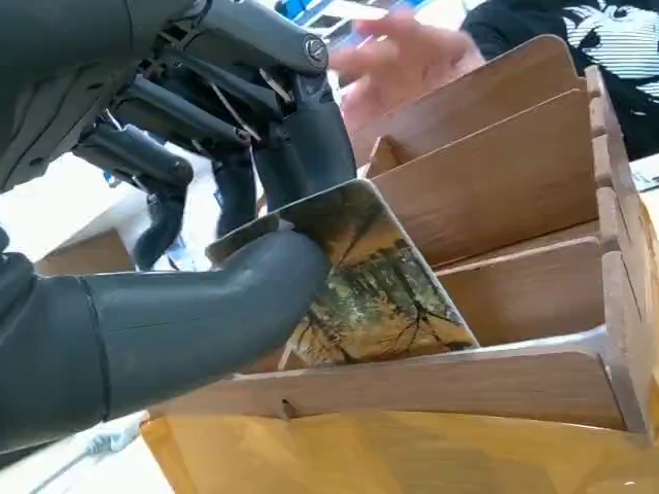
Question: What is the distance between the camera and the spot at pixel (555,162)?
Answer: 21 cm

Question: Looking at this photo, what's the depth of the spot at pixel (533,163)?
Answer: 21 cm

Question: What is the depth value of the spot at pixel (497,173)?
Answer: 22 cm

